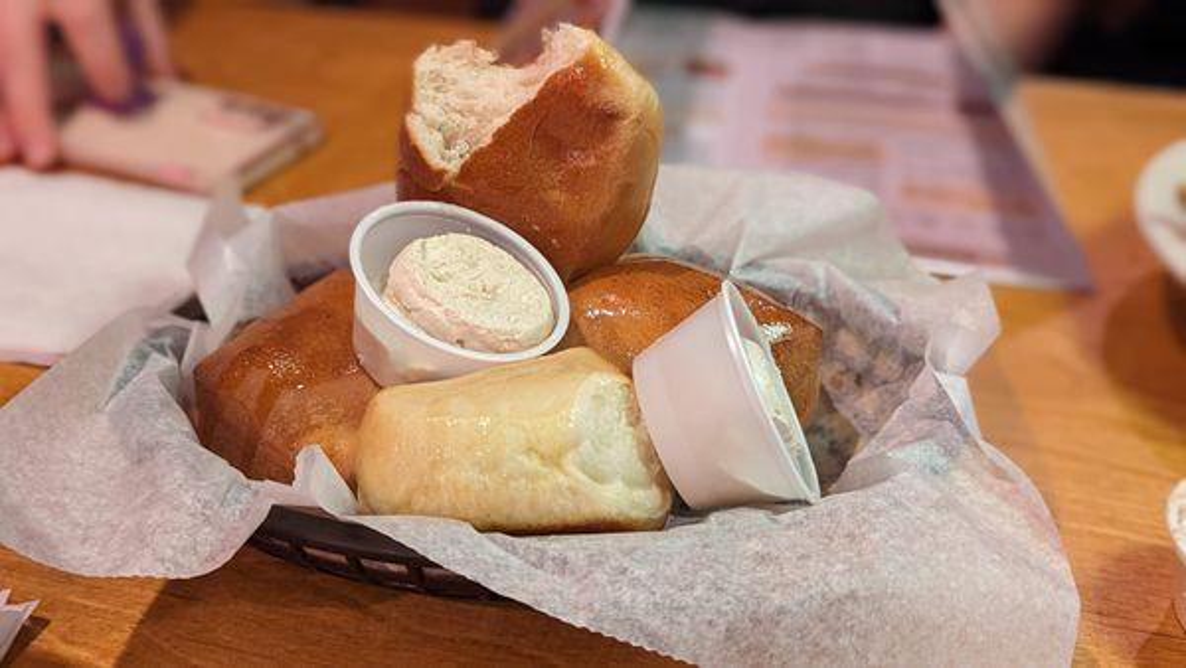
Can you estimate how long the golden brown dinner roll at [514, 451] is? about 77 mm
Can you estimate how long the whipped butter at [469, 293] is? about 48 mm
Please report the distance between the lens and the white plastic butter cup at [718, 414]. about 411 mm
